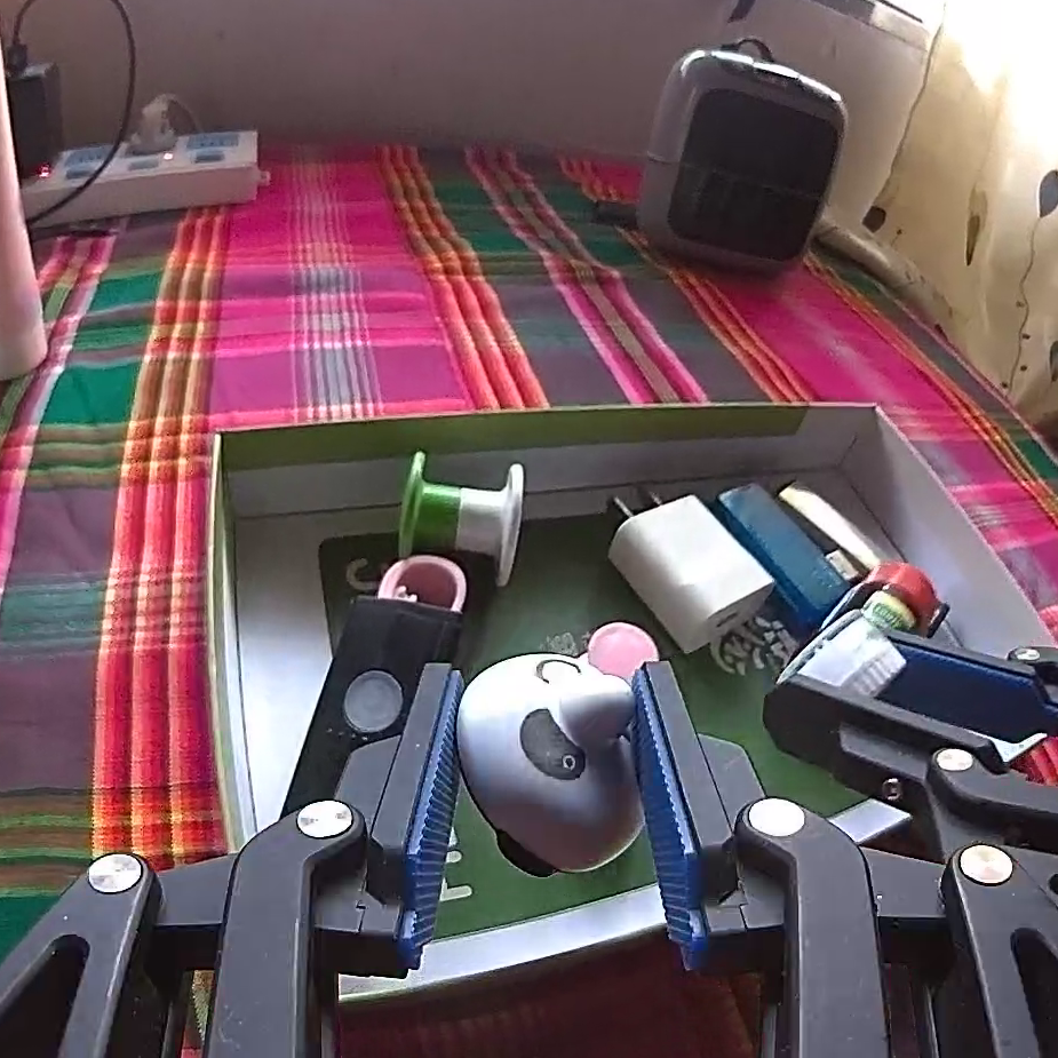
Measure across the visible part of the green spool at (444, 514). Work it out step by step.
Real size ≈ 3.1 cm
Endpoints: (401, 508), (521, 526)
Size in the image = √((521 - 401)² + (526 - 508)²) = 121 px
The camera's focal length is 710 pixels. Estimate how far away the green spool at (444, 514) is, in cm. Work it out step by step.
Depth = focal length · real size / size in the image = 710 · 3.1 / 121 = 18.2 cm
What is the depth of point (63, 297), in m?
0.27
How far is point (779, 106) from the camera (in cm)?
34.4
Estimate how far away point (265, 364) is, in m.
0.26
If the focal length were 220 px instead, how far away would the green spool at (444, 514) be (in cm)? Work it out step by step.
Depth = focal length · real size / size in the image = 220 · 3.1 / 121 = 5.6 cm
